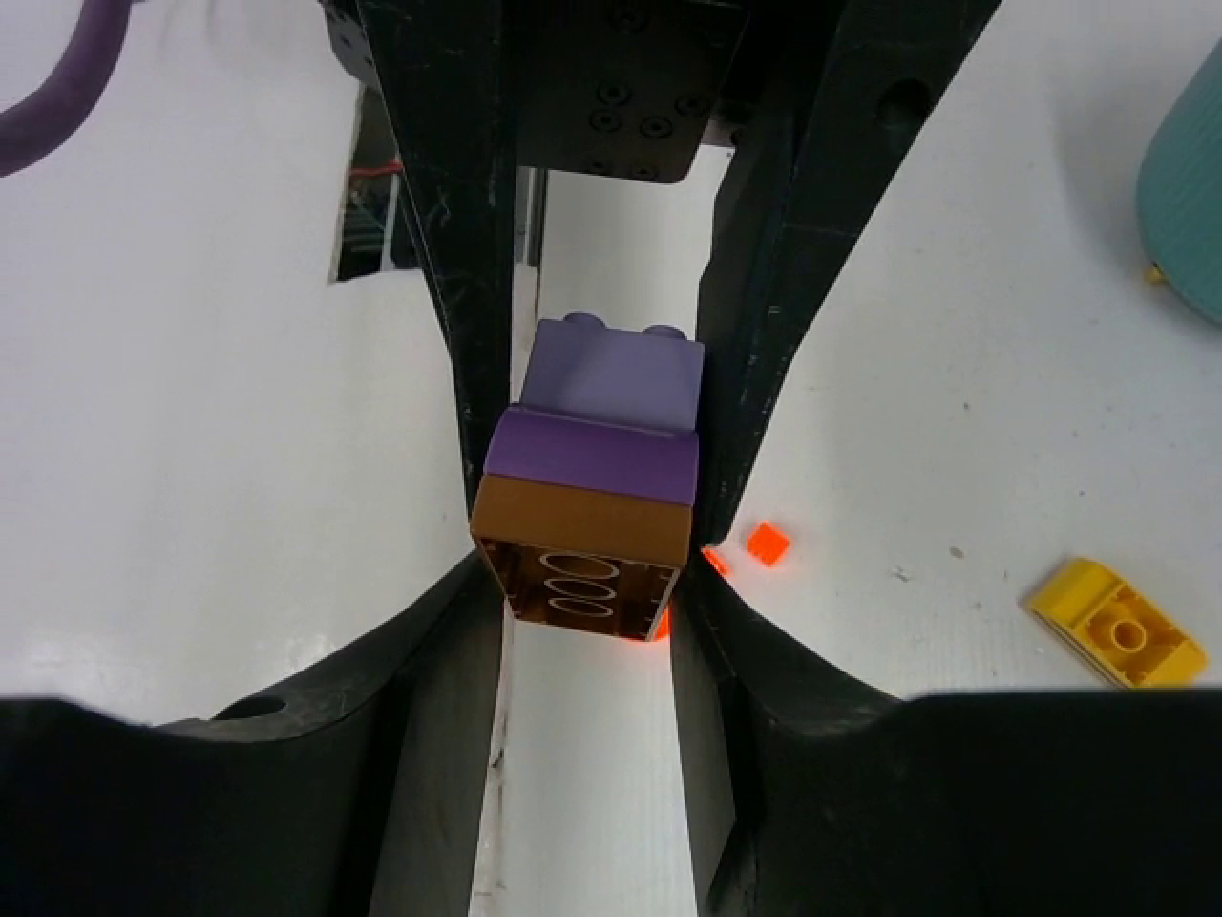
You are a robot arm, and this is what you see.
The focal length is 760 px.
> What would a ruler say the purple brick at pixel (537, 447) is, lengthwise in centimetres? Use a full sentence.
In the real world, the longest dimension of the purple brick at pixel (537, 447) is about 3.2cm.
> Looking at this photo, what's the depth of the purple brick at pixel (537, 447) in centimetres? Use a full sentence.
The distance between the lens and the purple brick at pixel (537, 447) is 11.7cm.
